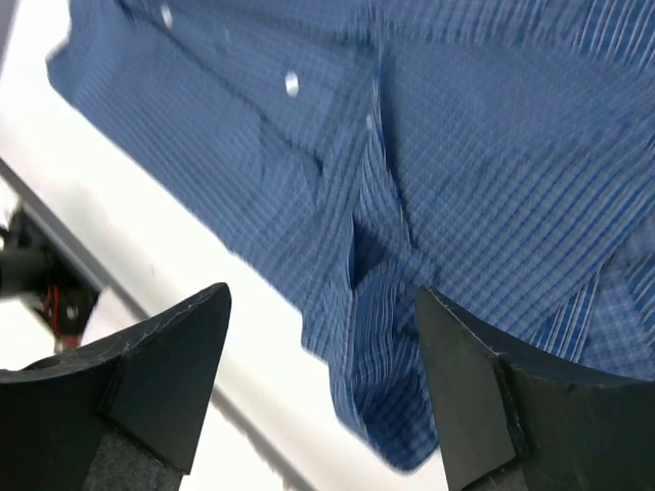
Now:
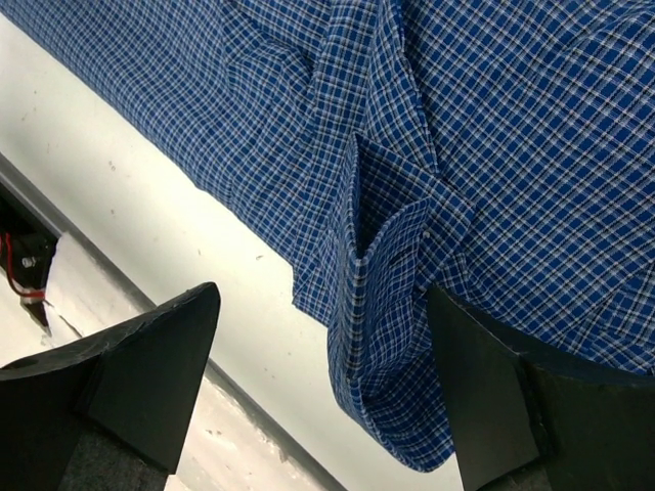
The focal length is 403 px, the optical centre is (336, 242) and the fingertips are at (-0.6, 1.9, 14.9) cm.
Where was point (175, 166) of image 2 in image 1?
[214, 236]
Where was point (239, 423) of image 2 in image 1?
[248, 455]
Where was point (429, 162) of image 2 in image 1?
[403, 234]
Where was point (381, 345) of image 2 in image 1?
[368, 369]
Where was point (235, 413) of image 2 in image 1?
[245, 445]
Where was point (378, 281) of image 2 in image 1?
[366, 316]
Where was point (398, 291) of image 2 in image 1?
[381, 328]
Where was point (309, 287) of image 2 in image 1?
[315, 330]
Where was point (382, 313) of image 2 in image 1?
[369, 344]
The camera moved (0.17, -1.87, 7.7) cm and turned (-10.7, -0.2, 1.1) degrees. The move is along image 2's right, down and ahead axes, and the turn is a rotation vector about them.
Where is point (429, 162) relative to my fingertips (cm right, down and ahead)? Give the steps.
Same point in image 1: (403, 234)
Lens distortion: small
Corrected for the turn = (403, 234) rotated by (10.7, 0.2, -1.1) degrees = (405, 156)
Shift in x = 405 - 429 = -24 px
Pixels from centre = 405 - 336 = 69 px
Depth = (focal length * move right - pixels from centre * move ahead) / shift = (403 * 0.17 - 69 * 7.7) / (-24) = (68.51 - 531.3) / (-24) = -462.79 / (-24) = 19.3 cm
Right of the camera = (x - centre x) * depth / focal length = (429 - 336) * 19.3 / 403 = 4.5 cm
Down from the camera = (y - centre y) * depth / focal length = (162 - 242) * 19.3 / 403 = -3.8 cm
Offset = (right, down, depth) - fingertips = (4.5, -3.8, 19.3) - (-0.6, 1.9, 14.9) = (5.1, -5.7, 4.4) cm
Would closing now pinch that exact spot? no
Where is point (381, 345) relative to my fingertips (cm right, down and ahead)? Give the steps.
Same point in image 1: (368, 369)
Lens distortion: small
Corrected for the turn = (368, 369) rotated by (10.7, 0.2, -1.1) degrees = (370, 289)
Shift in y = 289 - 345 = -56 px
Pixels from centre = 289 - 242 = 47 px
Depth = (focal length * move down - pixels from centre * move ahead) / shift = (403 * (-1.87) - 47 * 7.7) / (-56) = (-753.61 - 361.9) / (-56) = -1115.51 / (-56) = 19.9 cm
Right of the camera = (x - centre x) * depth / focal length = (381 - 336) * 19.9 / 403 = 2.2 cm
Down from the camera = (y - centre y) * depth / focal length = (345 - 242) * 19.9 / 403 = 5.1 cm
Offset = (right, down, depth) - fingertips = (2.2, 5.1, 19.9) - (-0.6, 1.9, 14.9) = (2.8, 3.2, 5.0) cm
Would closing now pinch that exact spot? no
